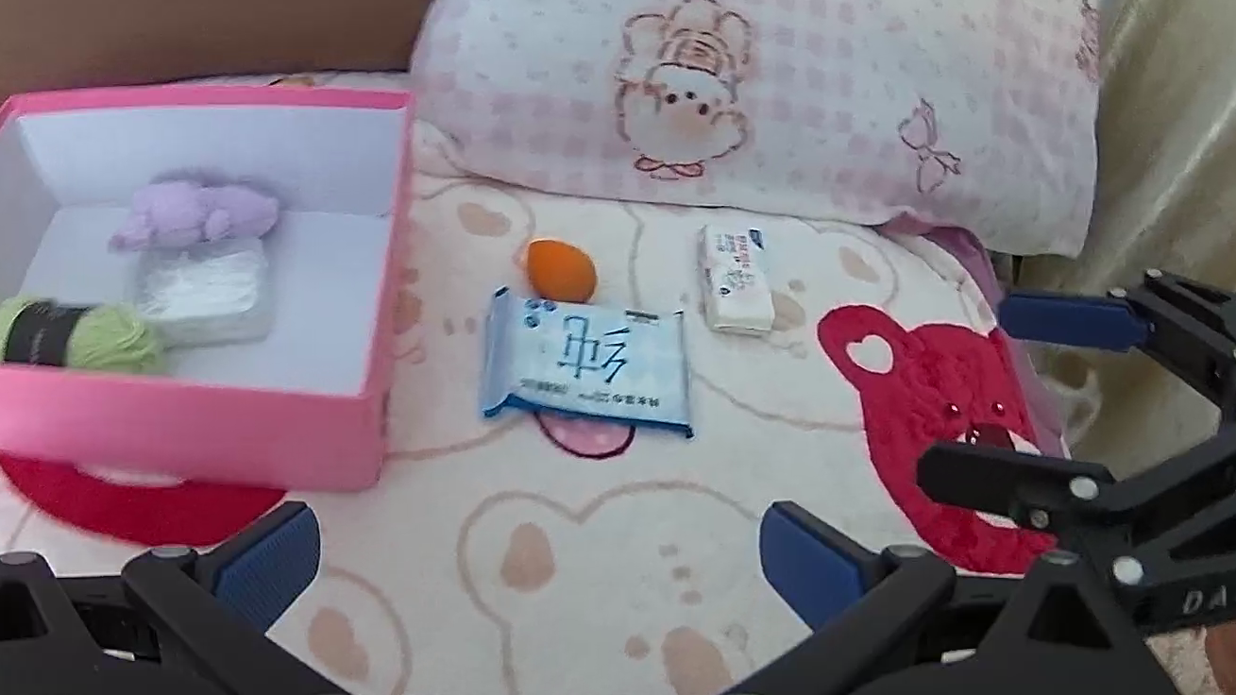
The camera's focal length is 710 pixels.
In image pixels, stepping by dx = x of the orange ball @ (561, 268) minus x of the purple plush moves you which way, left or right?
=> right
If a plate must go to the right of both the blue tissue pack and the green yarn ball @ (79, 343) in the image, which one must it go beside, the blue tissue pack or the green yarn ball @ (79, 343)?
=> the blue tissue pack
Of the small white packet @ (736, 278) or the purple plush, which would a left-moving sweep hit last?
=> the purple plush
To fill a windowsill from end to end, which would you need a smaller number of, the orange ball @ (561, 268) or the blue tissue pack?
=> the blue tissue pack
A scan reads the image's pixels row by row starting from the top. Which does it reach first, the green yarn ball @ (79, 343) or the purple plush?
=> the purple plush
